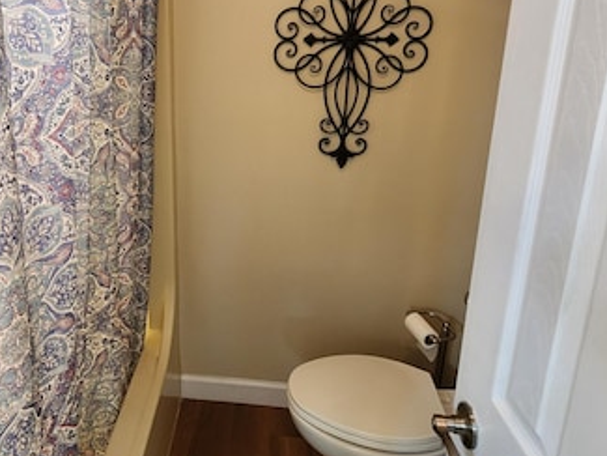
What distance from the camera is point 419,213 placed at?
191cm

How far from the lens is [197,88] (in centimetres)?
171

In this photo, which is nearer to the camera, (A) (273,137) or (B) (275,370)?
(A) (273,137)

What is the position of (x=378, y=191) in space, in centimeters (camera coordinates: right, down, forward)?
(25, -14, 188)

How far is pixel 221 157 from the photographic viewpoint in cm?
181

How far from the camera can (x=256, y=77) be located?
5.60 ft

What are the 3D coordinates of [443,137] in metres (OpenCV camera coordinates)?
(0.46, -0.32, 1.81)

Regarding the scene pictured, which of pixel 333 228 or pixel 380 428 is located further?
pixel 333 228

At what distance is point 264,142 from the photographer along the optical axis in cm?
179

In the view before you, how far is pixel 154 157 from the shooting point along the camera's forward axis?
1.58 metres

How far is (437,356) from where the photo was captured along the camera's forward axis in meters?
1.97

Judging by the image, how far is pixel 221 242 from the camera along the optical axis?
6.32ft

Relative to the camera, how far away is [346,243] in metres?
1.95

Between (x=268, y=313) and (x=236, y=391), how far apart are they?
1.29 feet

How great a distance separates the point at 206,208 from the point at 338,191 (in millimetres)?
499

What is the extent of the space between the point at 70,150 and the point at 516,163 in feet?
2.36

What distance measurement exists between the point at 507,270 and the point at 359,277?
1.24 meters

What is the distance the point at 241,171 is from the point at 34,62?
3.62ft

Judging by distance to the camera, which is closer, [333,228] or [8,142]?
[8,142]

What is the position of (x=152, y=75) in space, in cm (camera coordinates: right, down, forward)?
(-45, -45, 136)

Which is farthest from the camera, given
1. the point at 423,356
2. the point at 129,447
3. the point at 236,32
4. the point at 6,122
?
the point at 423,356

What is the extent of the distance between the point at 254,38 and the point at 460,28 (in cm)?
66

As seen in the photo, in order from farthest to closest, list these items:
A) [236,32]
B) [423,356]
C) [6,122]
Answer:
[423,356] > [236,32] > [6,122]
